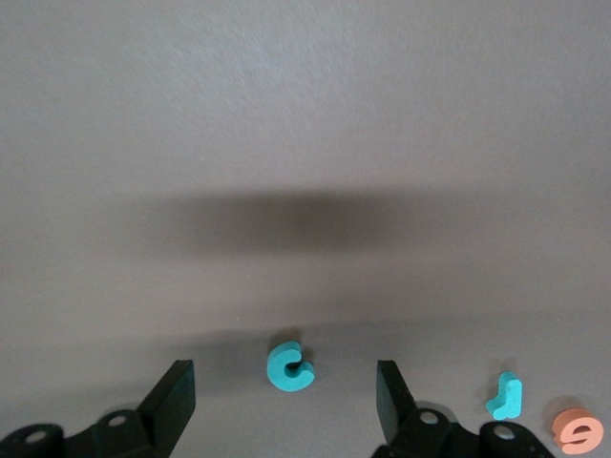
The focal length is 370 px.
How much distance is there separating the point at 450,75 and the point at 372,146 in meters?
0.046

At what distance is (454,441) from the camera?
104 mm

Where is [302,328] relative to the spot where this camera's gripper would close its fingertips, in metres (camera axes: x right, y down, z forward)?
(0.007, -0.013, 0.027)

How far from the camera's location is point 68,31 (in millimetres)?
153

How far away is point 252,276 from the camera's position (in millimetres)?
183

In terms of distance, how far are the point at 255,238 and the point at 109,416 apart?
9.3 cm

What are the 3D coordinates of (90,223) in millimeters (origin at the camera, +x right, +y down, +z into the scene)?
(-102, -4, 172)

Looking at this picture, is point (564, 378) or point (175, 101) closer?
point (175, 101)

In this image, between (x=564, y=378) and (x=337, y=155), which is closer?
(x=337, y=155)

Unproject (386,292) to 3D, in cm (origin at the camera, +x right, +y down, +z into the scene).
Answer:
(4.0, 3.0, 18.9)

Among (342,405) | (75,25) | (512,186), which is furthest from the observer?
(342,405)

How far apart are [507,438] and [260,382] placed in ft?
0.428

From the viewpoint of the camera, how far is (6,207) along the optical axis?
6.64 inches

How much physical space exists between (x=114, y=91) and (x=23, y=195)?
6.4 centimetres

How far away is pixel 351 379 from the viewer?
7.89 inches

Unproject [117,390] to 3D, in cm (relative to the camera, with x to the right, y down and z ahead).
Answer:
(-10.1, 8.4, 19.5)

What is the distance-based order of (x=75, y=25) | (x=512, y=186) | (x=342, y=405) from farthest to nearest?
(x=342, y=405), (x=512, y=186), (x=75, y=25)

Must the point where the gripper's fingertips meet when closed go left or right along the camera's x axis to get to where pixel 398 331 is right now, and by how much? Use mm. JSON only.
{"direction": "right", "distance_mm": 58}

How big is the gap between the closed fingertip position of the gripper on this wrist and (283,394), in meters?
0.044

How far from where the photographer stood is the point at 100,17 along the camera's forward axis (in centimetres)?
15.2

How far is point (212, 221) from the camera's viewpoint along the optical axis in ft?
0.574

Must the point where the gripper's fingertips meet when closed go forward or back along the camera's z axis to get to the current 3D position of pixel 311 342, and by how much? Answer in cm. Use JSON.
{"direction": "forward", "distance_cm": 2.9}

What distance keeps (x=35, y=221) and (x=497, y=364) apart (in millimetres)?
247

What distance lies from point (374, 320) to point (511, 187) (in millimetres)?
94

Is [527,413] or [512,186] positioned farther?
[527,413]

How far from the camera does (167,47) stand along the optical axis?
0.511ft

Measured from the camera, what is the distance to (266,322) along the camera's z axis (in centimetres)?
18.9
